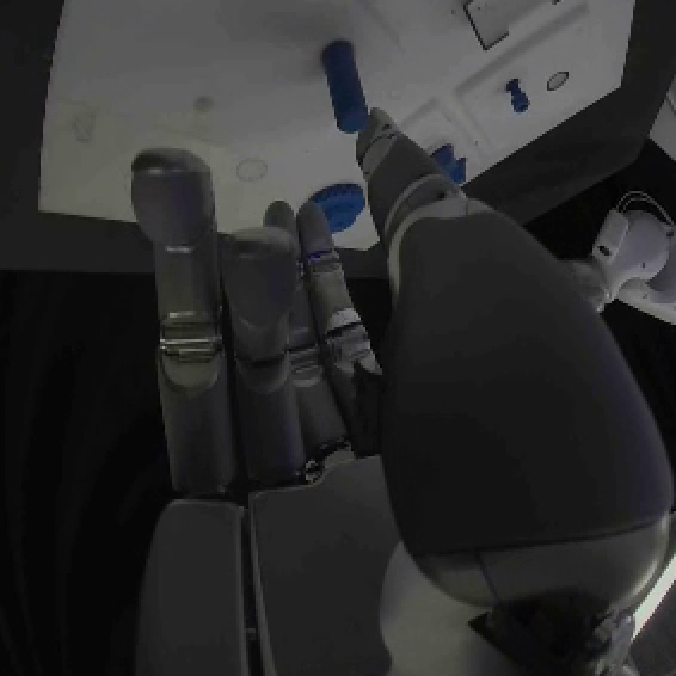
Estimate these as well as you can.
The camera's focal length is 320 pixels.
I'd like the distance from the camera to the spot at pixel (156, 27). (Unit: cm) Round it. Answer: 10 cm
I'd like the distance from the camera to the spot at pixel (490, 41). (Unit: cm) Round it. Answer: 13 cm
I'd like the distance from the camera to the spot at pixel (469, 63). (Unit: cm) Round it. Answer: 17 cm
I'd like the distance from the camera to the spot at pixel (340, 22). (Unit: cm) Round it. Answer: 12 cm
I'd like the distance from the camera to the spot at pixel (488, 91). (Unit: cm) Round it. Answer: 19 cm
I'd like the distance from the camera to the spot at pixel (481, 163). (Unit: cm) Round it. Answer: 30 cm
